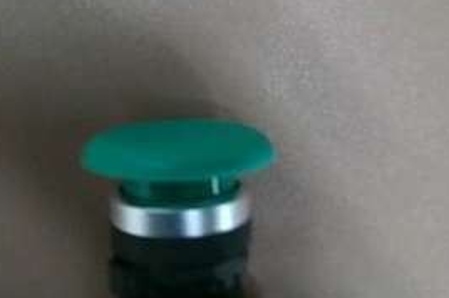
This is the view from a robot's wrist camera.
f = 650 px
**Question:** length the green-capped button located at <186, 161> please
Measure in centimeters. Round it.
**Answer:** 4

